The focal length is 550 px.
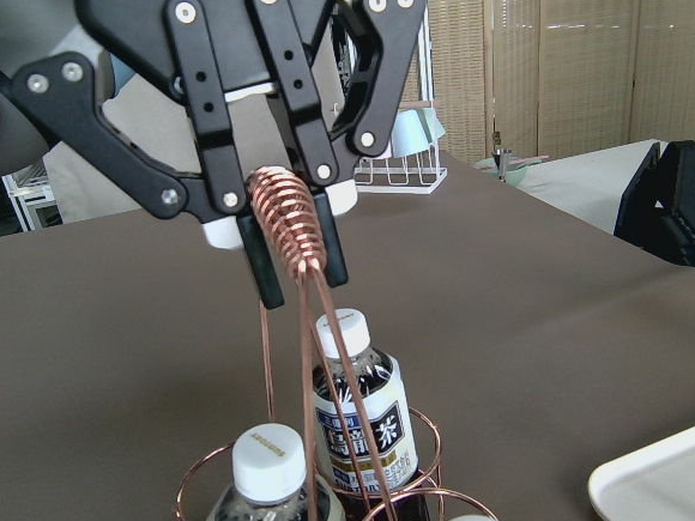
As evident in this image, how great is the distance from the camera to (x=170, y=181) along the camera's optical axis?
175 mm

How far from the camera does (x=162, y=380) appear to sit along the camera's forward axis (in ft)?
2.180

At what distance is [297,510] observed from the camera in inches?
9.19

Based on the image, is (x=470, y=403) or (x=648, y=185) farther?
(x=648, y=185)

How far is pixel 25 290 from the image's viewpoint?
3.152 ft

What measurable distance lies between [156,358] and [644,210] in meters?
0.745

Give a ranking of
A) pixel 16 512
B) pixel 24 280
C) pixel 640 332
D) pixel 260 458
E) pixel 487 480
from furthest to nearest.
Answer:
pixel 24 280, pixel 640 332, pixel 16 512, pixel 487 480, pixel 260 458

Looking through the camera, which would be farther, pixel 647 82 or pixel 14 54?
pixel 647 82

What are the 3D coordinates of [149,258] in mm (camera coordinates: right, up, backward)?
(-364, 4, -1022)

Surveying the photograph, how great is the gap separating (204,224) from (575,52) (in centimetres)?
227.4

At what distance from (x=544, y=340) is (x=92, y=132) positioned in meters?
0.576

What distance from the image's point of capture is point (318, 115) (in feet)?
0.599

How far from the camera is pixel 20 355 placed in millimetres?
763

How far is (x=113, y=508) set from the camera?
1.626 ft

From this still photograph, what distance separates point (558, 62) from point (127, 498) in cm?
213.8

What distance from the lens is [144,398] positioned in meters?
0.637

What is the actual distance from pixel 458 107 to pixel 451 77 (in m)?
0.102

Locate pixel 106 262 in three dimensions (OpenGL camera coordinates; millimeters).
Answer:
(-447, -4, -1031)

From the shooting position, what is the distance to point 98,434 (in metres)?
0.591

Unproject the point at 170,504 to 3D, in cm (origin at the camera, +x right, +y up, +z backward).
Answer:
(-15.6, -21.7, -49.1)

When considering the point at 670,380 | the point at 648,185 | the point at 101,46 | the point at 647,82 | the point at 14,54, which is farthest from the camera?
the point at 647,82

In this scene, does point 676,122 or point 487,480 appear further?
point 676,122
